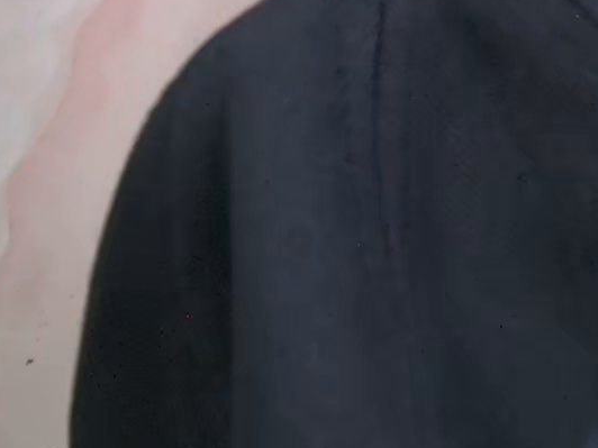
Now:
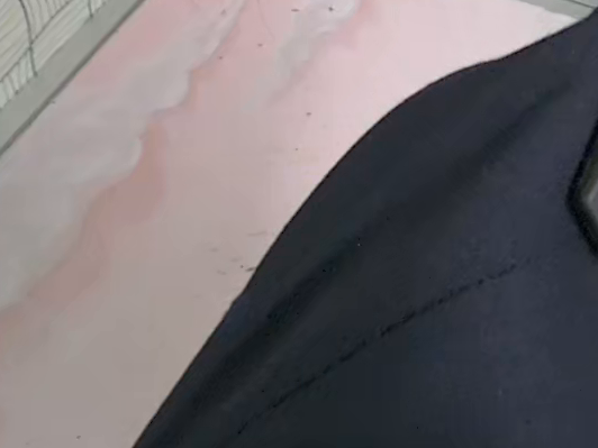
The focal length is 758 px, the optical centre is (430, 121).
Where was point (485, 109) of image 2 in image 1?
moved
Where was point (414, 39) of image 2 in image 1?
out of view
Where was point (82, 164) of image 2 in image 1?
out of view
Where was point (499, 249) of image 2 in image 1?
moved
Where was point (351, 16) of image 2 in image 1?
out of view
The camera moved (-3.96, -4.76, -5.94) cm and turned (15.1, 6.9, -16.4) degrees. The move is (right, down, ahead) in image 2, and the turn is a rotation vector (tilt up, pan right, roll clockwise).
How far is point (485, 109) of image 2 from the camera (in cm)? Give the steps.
Match in image 1: it moved, so can't triangulate
Depth: about 14.7 cm
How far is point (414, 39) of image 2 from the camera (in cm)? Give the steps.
Match in image 1: out of view, so can't triangulate
Depth: about 61.2 cm
